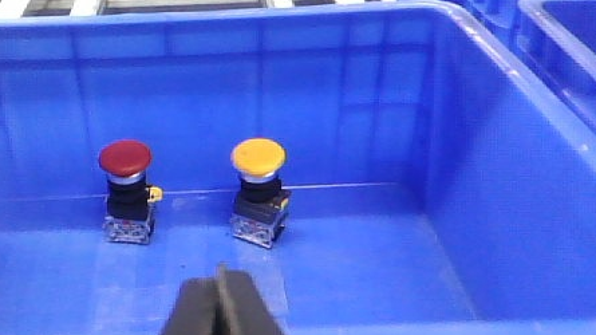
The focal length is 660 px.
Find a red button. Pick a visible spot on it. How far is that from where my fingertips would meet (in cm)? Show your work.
Where the fingertips would meet: at (221, 325), depth ≈ 11.7 cm
Red button: at (123, 158), depth ≈ 48.3 cm
Ahead = object depth − fingertip depth = 48.3 − 11.7 = 36.6 cm
Right of the fingertips ≈ -6.2 cm
Down from the fingertips ≈ -2.1 cm
Straight-line distance = √(ahead² + right² + down²) = √(36.6² + (-6.2)² + (-2.1)²) = 37.2 cm
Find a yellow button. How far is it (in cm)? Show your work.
Pixel: (257, 156)
Edge pixels: (232, 157), (284, 157)
Size in pixels = 284 − 232 = 52 px
Real size ≈ 3.7 cm
Distance = focal length × real size / size in pixels = 660 × 3.7 / 52 = 47.0 cm
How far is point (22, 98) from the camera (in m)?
0.513
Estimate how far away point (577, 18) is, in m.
0.493
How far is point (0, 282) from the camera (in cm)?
48.8
